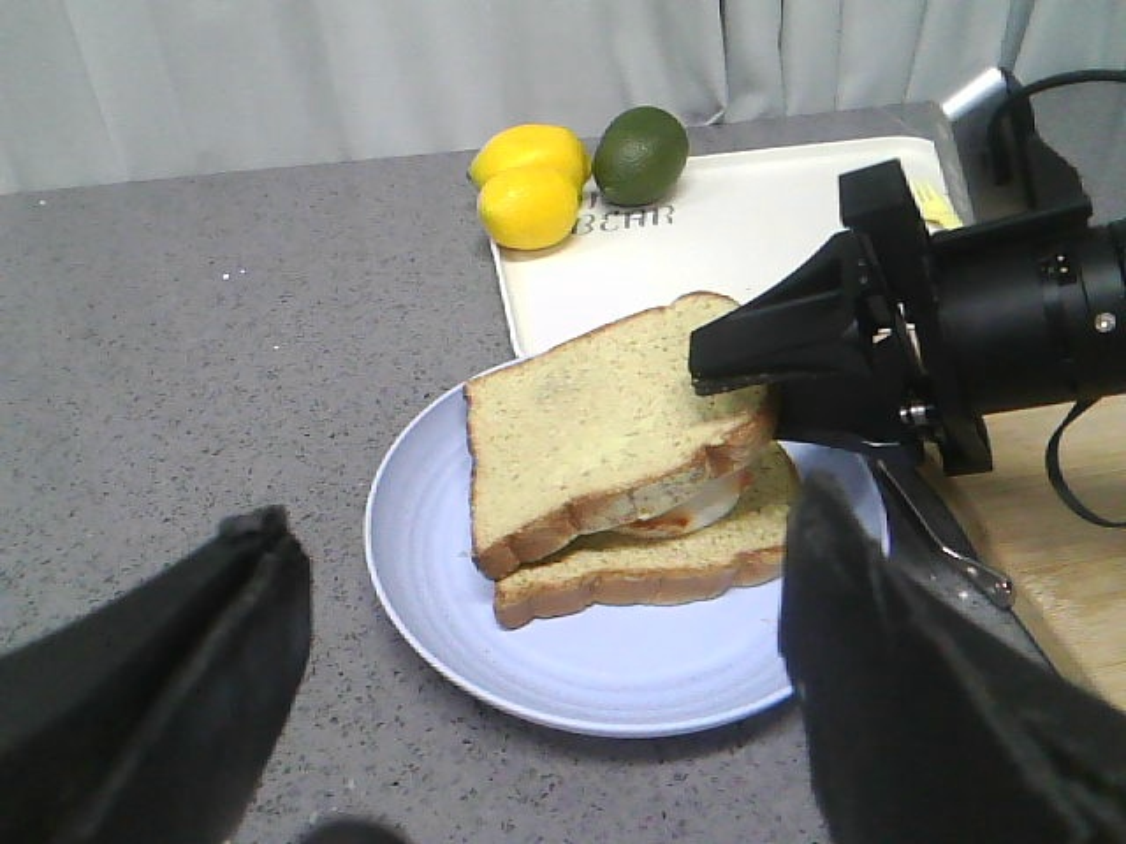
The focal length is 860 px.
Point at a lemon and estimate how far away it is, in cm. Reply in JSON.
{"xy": [530, 203], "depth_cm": 57.5}
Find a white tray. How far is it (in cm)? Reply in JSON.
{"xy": [745, 215], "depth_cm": 64.3}
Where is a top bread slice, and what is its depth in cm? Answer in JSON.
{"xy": [592, 431], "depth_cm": 36.1}
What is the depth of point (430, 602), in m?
0.357
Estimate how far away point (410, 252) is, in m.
0.622
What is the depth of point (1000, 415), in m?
0.432
